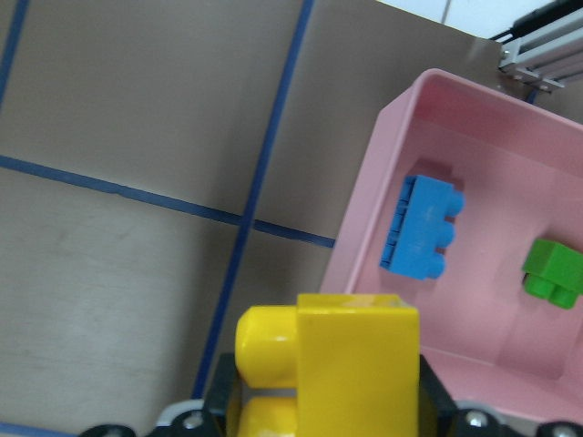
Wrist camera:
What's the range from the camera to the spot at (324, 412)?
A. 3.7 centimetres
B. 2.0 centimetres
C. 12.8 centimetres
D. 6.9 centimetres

C.

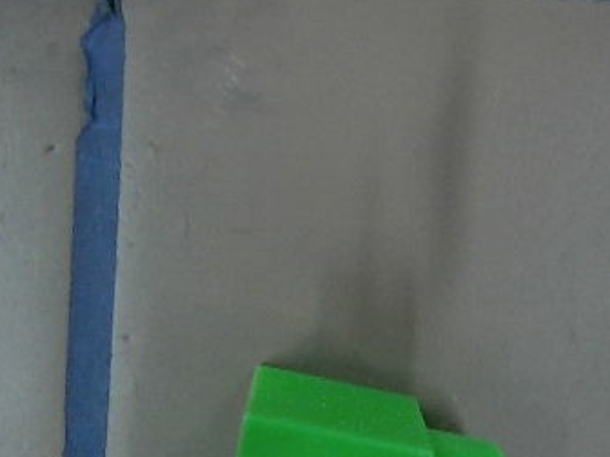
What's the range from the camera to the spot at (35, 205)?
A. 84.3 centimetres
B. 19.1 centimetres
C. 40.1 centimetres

B.

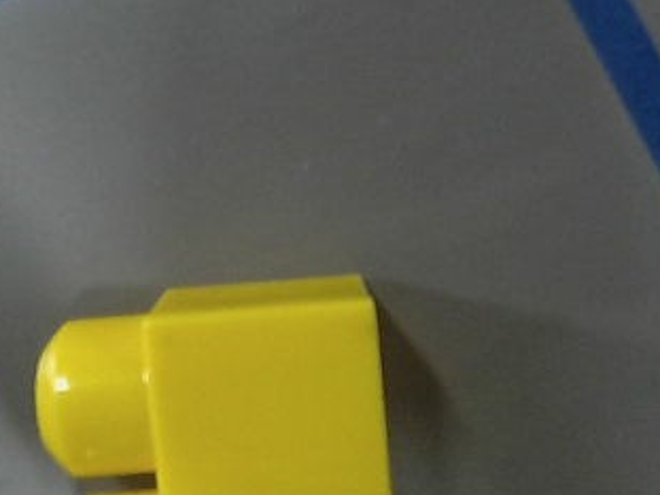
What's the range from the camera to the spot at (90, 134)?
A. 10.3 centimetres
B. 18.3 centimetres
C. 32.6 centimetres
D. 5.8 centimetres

B.

